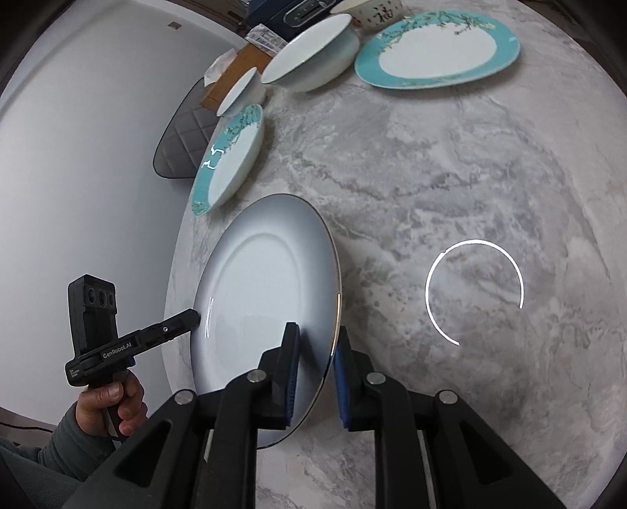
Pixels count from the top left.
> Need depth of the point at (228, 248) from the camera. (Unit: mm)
235 millimetres
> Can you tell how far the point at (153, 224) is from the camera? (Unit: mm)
855 millimetres
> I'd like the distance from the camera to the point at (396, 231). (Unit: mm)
155 millimetres
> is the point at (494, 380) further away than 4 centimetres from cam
yes
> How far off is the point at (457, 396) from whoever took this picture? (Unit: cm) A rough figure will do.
6 centimetres
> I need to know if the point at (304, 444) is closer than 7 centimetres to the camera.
no
